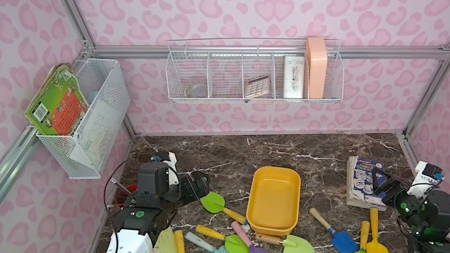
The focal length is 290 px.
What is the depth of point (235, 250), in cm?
88.7
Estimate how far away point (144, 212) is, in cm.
56.0
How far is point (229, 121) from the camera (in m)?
1.24
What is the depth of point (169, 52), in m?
0.93
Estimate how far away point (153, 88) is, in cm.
110.2
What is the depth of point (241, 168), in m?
1.12
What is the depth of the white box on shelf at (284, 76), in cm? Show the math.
True span ≈ 13.8 cm
Edges: (283, 98), (284, 55)
Span in pixels = √((284 − 283)² + (98 − 55)²) = 43 px
Distance from the camera = focal length × true span / span in pixels = 290 × 13.8 / 43 = 93.1 cm
